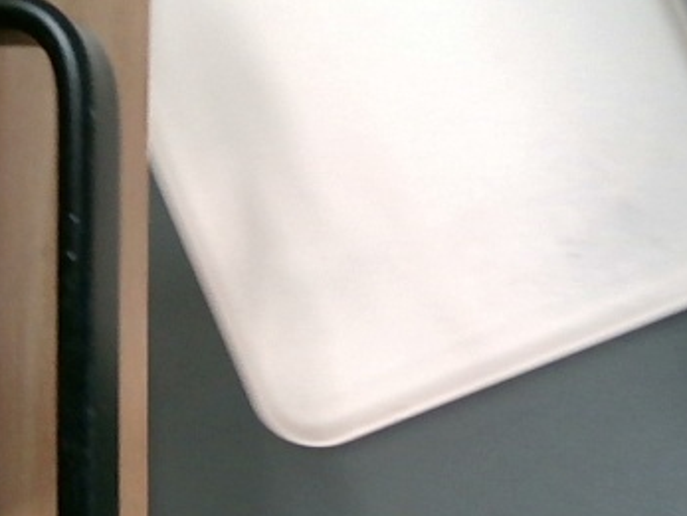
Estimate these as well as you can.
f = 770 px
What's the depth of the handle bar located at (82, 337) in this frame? 13.1 cm
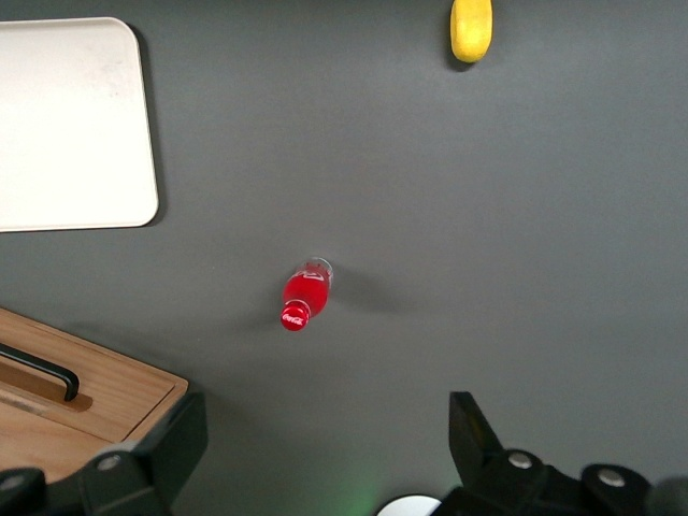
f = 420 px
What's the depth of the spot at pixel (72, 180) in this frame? 57.9 cm
